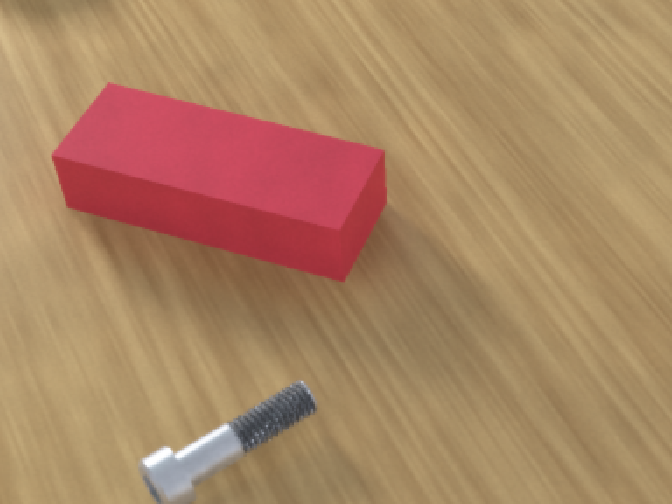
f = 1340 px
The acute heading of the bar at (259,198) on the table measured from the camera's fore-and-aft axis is 64 degrees.
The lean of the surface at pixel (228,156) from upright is 90 degrees.
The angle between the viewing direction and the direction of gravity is 43 degrees.
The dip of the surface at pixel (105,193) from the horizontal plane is 90 degrees.
